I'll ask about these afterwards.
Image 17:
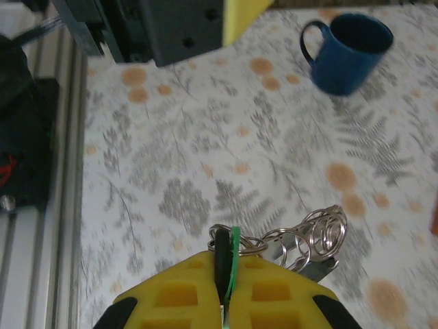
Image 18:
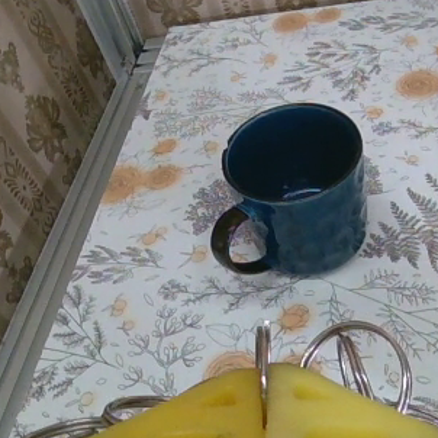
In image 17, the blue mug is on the right.
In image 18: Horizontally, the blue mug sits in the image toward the right.
